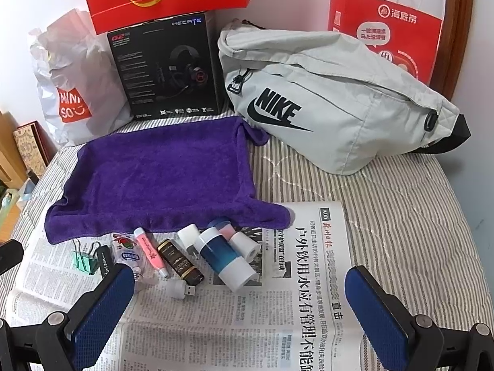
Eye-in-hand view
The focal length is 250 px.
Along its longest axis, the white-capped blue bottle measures 3.0 in.
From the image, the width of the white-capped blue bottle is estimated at 1.3 in.
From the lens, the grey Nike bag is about 12.9 in away.
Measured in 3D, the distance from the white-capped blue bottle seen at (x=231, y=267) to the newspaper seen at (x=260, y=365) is 4.6 in.
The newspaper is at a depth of 8.6 in.
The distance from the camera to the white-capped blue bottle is 10.5 in.
